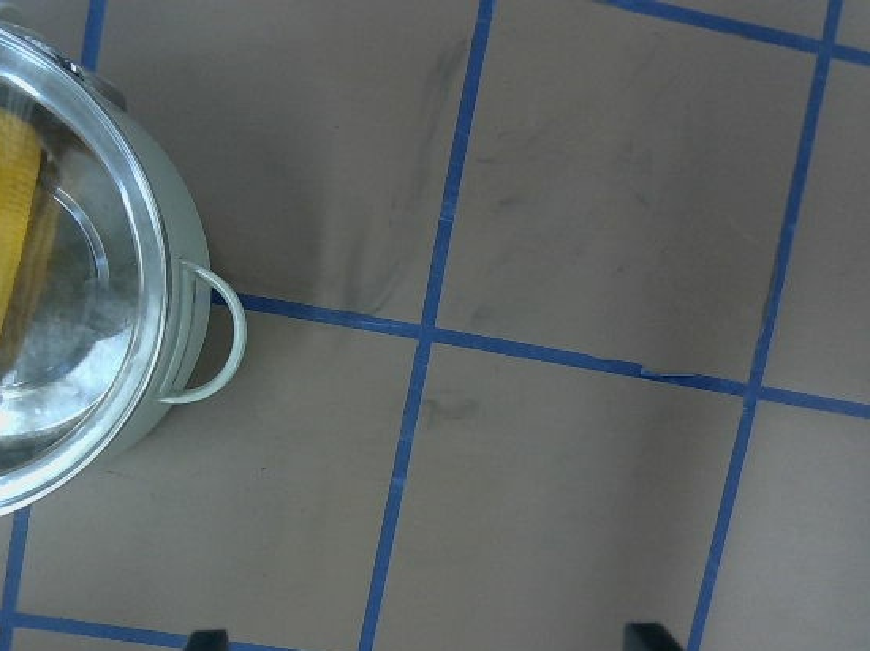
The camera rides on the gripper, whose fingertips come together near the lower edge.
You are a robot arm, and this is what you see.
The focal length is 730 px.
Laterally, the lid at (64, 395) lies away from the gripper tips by 17.8 cm left.
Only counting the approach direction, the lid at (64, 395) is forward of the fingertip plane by 24.1 cm.
